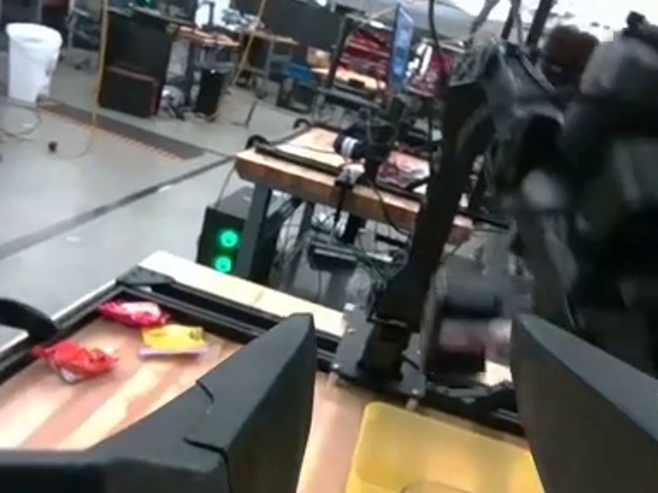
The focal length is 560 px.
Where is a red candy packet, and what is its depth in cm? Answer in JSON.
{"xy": [133, 312], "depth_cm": 71.1}
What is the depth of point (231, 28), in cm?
528.0
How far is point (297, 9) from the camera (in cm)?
512.9
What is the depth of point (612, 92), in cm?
26.8
